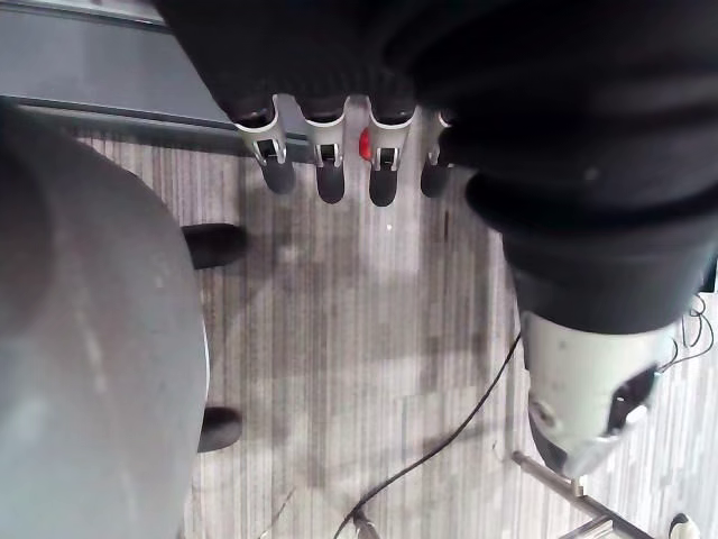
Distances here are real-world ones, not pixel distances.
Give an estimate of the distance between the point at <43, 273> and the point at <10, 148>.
45 mm

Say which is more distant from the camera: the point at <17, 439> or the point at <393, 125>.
the point at <393, 125>

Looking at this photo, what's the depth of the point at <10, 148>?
111 mm

